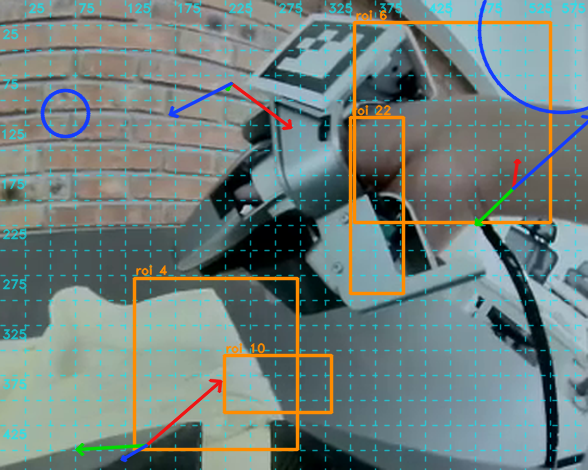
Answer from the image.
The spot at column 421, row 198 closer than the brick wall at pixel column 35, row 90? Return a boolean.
True
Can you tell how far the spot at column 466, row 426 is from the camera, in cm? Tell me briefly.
The depth is 24.3 cm.
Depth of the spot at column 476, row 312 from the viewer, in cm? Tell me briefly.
About 155.1 cm.
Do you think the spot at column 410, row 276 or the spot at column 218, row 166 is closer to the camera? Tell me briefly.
The spot at column 410, row 276, it seems.
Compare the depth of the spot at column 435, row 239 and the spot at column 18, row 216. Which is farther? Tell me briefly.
The spot at column 18, row 216, I'd say.
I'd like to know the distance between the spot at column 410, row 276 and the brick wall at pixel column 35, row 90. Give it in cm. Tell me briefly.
I'd say 62.0 cm.
